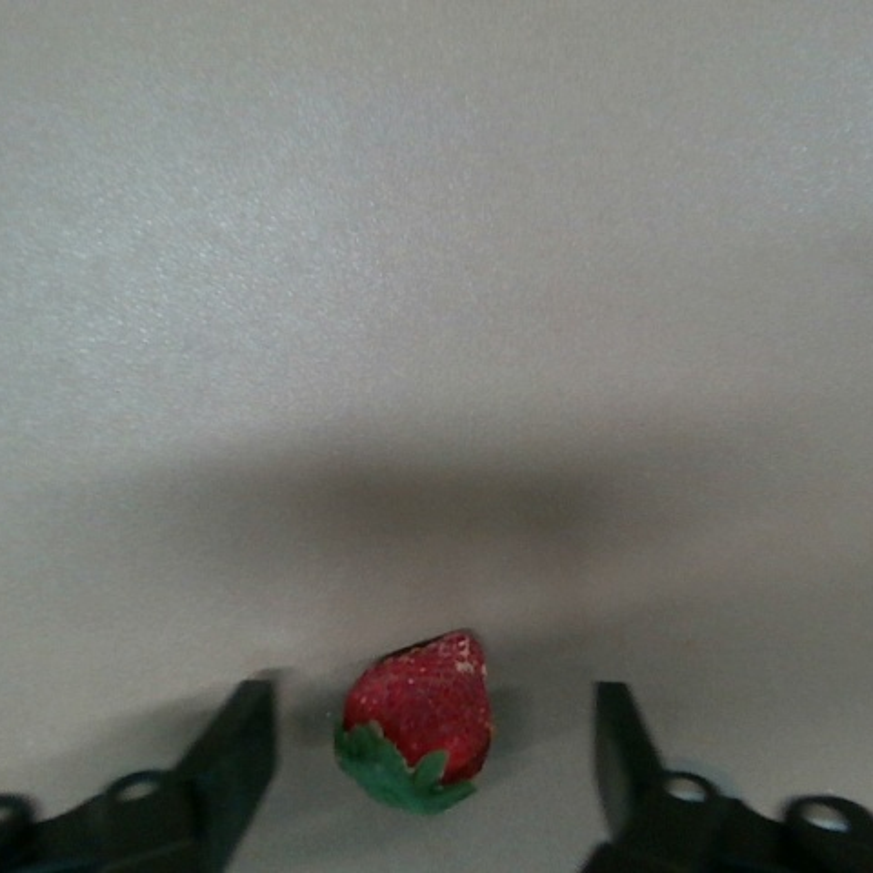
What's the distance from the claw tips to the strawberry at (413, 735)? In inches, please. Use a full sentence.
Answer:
The strawberry at (413, 735) lies roughly 1.0 inches from the fingertips.
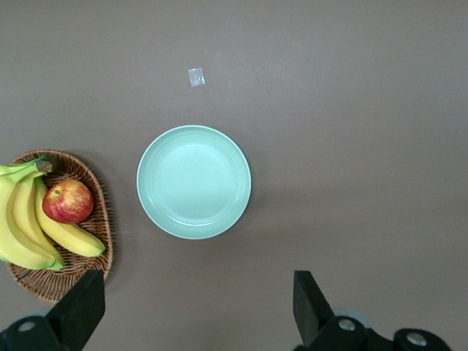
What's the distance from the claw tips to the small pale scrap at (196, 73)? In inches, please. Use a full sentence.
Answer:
The small pale scrap at (196, 73) lies roughly 17.5 inches from the fingertips.
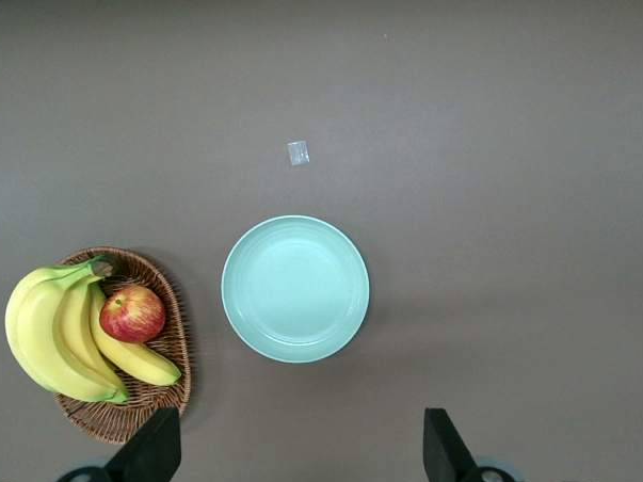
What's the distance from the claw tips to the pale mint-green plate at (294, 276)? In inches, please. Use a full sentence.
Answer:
The pale mint-green plate at (294, 276) lies roughly 15.9 inches from the fingertips.
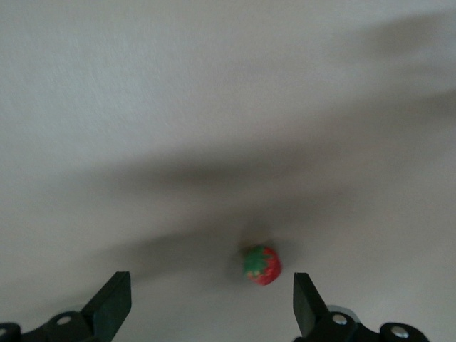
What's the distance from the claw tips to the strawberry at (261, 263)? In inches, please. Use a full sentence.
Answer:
The strawberry at (261, 263) lies roughly 2.6 inches from the fingertips.
